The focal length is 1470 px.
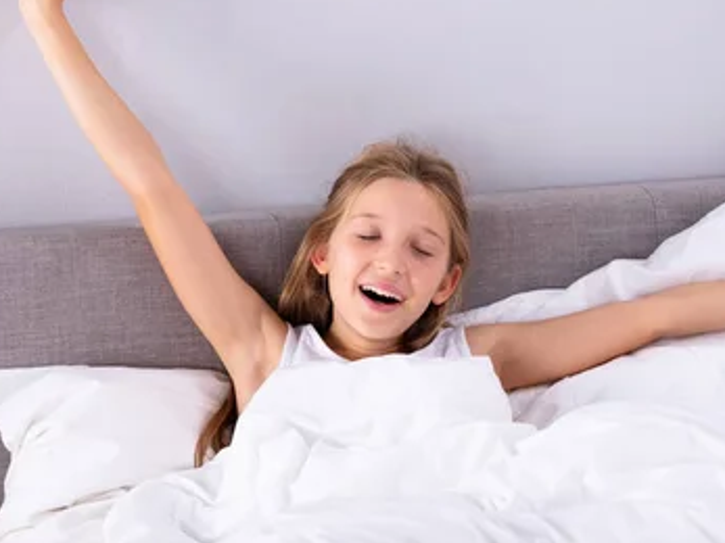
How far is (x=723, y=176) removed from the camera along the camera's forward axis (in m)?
2.36

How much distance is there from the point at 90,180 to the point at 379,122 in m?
0.43

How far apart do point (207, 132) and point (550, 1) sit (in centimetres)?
56

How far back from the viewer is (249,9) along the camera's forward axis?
2024 millimetres

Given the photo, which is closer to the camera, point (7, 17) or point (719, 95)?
point (7, 17)

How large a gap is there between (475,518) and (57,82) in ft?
2.67

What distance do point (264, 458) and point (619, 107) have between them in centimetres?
88

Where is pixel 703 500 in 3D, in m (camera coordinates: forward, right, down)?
(1.59, 0.37, 0.25)

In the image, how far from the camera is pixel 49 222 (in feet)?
6.54

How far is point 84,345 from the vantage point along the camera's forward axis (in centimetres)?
192

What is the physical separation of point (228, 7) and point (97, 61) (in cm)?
20

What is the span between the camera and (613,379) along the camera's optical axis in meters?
2.00

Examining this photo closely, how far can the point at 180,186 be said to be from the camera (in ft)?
6.44

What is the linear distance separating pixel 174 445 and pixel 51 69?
0.51m

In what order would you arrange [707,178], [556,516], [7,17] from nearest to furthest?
1. [556,516]
2. [7,17]
3. [707,178]

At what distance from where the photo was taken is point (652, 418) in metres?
1.74

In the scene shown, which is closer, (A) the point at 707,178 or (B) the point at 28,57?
(B) the point at 28,57

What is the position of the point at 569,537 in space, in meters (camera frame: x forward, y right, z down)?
(1.54, 0.22, 0.28)

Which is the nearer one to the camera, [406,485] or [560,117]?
[406,485]

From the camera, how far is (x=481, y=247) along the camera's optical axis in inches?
83.1

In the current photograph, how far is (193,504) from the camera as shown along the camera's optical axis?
1704 mm

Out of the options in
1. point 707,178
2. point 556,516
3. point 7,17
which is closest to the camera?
point 556,516

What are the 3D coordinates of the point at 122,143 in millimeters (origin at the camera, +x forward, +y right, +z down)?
(1867, -305, -163)
